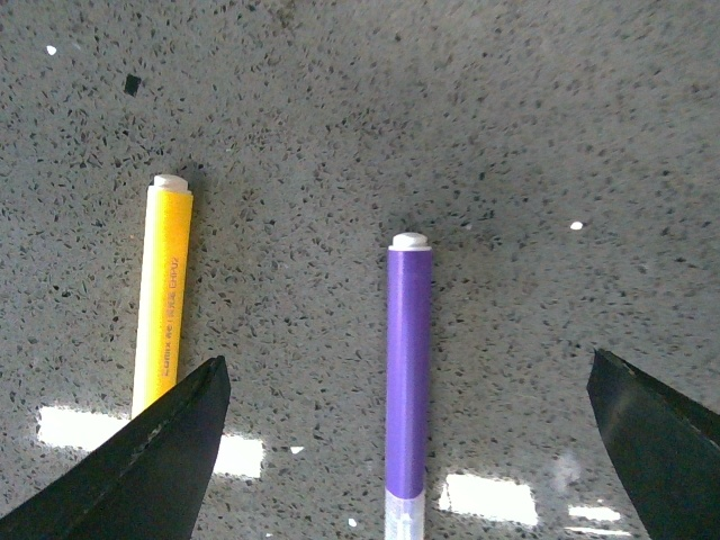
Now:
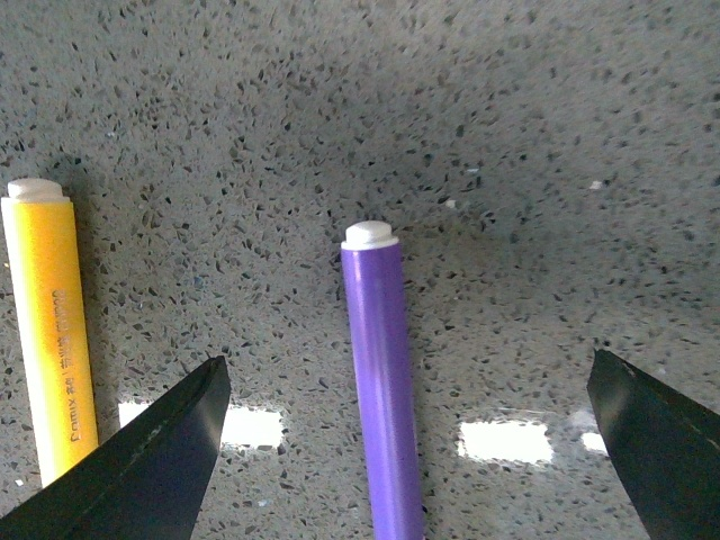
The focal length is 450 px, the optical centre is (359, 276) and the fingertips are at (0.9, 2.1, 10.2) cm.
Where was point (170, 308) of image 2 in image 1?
[249, 283]
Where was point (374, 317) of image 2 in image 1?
[408, 302]
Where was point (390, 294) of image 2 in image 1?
[422, 286]
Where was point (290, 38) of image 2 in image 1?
[368, 98]
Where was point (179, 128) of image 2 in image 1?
[279, 152]
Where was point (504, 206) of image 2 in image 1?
[508, 233]
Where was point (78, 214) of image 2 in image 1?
[194, 204]
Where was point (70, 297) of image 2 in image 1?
[179, 265]
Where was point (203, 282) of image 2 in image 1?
[278, 266]
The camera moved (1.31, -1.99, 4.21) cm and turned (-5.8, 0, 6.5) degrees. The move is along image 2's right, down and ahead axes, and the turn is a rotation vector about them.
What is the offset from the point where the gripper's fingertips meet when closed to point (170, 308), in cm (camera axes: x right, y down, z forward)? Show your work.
In image 1: (249, 283)
Lens distortion: small
Without the rotation = (249, 283) rotated by (5.8, 0, -6.5) degrees = (248, 250)
Shift in x = 248 - 170 = 78 px
Pixels from centre = 248 - 359 = -111 px
Depth = (focal length * move right - pixels from centre * move ahead) / shift = (450 * 1.31 - (-111) * 4.21) / 78 = (589.5 - (-467.31)) / 78 = 1056.81 / 78 = 13.5 cm
Right of the camera = (x - centre x) * depth / focal length = (170 - 359) * 13.5 / 450 = -5.7 cm
Down from the camera = (y - centre y) * depth / focal length = (308 - 276) * 13.5 / 450 = 1.0 cm
From the fingertips = (right, down, depth) - fingertips = (-5.7, 1.0, 13.5) - (0.9, 2.1, 10.2) = (-6.6, -1.1, 3.3) cm
If I closed now, would that point be between the fingertips? no
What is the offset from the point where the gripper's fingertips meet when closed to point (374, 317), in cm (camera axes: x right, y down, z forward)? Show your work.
In image 1: (408, 302)
Lens distortion: small
Without the rotation = (408, 302) rotated by (5.8, 0, -6.5) degrees = (408, 251)
Shift in y = 251 - 317 = -66 px
Pixels from centre = 251 - 276 = -25 px
Depth = (focal length * move down - pixels from centre * move ahead) / shift = (450 * (-1.99) - (-25) * 4.21) / (-66) = (-895.5 - (-105.25)) / (-66) = -790.25 / (-66) = 12.0 cm
Right of the camera = (x - centre x) * depth / focal length = (374 - 359) * 12.0 / 450 = 0.4 cm
Down from the camera = (y - centre y) * depth / focal length = (317 - 276) * 12.0 / 450 = 1.1 cm
From the fingertips = (right, down, depth) - fingertips = (0.4, 1.1, 12.0) - (0.9, 2.1, 10.2) = (-0.5, -1.0, 1.8) cm
If I closed now, would that point be between the fingertips? no
